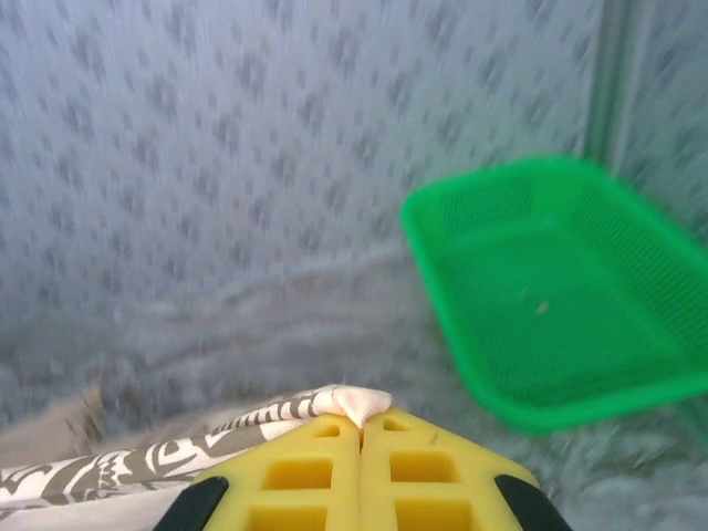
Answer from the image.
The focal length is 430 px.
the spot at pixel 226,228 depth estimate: 663 millimetres
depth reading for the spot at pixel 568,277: 552 millimetres
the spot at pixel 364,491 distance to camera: 60 millimetres
